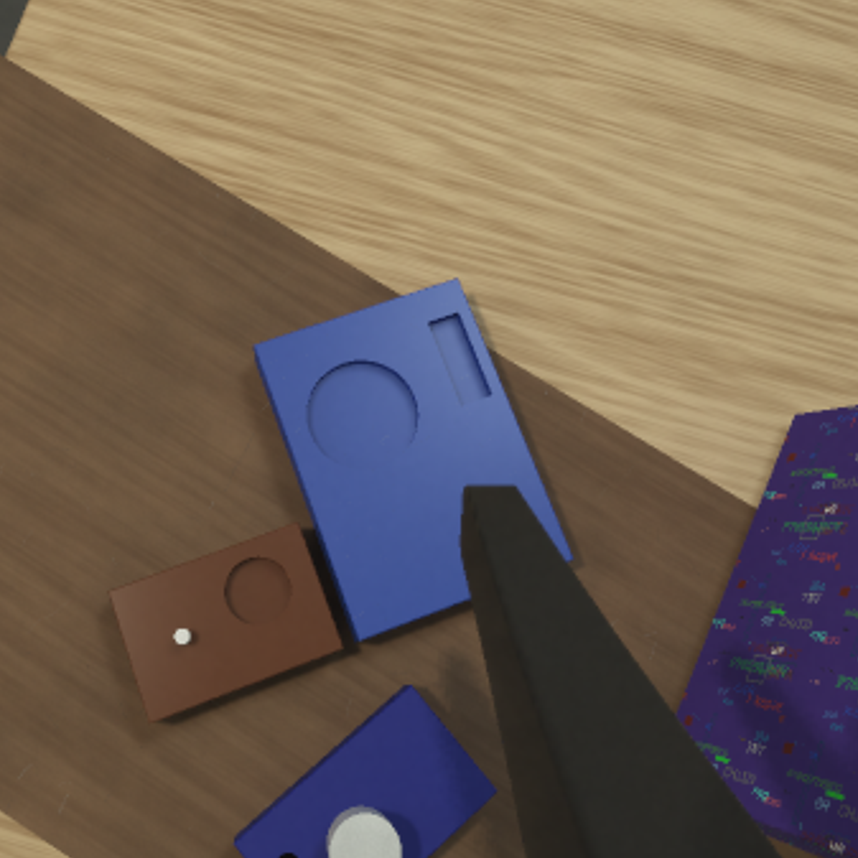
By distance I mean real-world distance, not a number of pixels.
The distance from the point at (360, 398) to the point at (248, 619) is 9.6 centimetres.
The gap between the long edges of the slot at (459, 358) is 1.4 centimetres.
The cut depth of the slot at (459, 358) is 0.6 centimetres.
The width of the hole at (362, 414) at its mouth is 4.4 centimetres.
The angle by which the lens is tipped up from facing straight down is 14 deg.
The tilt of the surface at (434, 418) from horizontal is 0 deg.
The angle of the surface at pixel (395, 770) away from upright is 90 deg.
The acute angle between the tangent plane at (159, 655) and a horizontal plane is 0 deg.
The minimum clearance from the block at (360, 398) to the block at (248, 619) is 0.6 centimetres.
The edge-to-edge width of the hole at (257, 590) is 2.5 centimetres.
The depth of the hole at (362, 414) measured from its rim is 0.5 centimetres.
